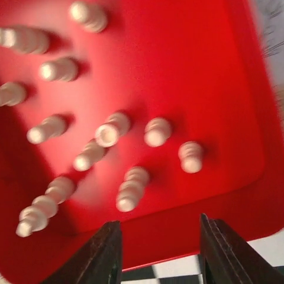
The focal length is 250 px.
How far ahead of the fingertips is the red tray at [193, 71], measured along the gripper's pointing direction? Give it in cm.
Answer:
About 9.6 cm.
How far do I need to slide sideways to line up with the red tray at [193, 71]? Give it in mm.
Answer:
16 mm right.
